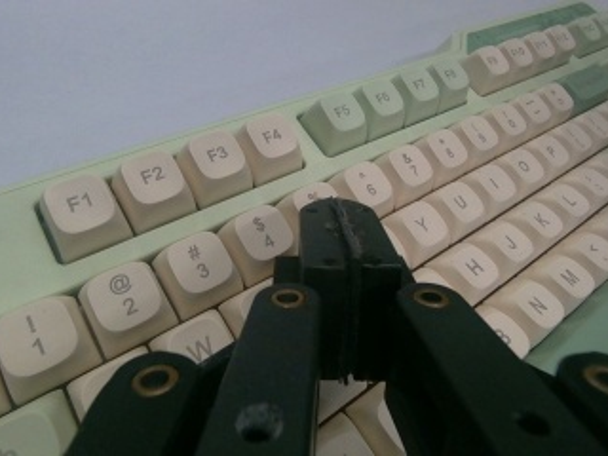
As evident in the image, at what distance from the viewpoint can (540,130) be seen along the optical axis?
169 mm

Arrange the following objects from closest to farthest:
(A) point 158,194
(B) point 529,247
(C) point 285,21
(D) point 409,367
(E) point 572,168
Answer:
(D) point 409,367
(A) point 158,194
(B) point 529,247
(E) point 572,168
(C) point 285,21

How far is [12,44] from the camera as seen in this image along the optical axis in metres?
0.17

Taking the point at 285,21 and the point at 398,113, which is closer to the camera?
the point at 398,113

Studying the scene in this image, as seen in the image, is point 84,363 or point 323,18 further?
point 323,18

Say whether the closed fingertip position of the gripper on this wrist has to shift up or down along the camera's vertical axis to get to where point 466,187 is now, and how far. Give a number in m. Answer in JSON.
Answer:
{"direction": "up", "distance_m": 0.020}

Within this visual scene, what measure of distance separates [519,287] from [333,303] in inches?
2.98

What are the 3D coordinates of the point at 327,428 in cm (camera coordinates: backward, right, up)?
(-9.2, 0.5, -4.5)

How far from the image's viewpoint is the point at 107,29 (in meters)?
0.19

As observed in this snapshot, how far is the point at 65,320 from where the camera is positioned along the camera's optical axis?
0.276ft

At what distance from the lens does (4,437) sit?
2.90 inches

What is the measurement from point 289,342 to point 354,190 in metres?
0.07

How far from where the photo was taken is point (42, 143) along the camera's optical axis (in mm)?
150

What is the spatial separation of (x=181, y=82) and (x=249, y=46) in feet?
0.15

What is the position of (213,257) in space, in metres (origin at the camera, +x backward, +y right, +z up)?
(-0.101, -0.022, -0.007)

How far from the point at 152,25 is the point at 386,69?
12.4cm

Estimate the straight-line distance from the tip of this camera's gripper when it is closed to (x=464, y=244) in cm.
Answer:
4.7

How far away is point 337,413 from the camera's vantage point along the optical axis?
9.3 cm

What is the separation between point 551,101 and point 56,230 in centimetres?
18.9

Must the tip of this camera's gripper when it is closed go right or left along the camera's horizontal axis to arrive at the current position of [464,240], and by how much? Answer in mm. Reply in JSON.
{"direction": "right", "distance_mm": 44}

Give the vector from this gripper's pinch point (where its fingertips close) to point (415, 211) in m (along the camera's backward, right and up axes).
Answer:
(-0.015, 0.028, 0.011)

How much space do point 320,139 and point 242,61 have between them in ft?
0.30

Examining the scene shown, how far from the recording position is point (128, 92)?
6.84 inches

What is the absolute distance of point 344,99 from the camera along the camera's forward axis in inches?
5.47

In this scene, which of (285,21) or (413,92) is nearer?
(413,92)

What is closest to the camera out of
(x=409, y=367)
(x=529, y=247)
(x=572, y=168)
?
(x=409, y=367)

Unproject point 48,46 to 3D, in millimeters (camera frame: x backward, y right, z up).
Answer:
(-178, -114, 81)
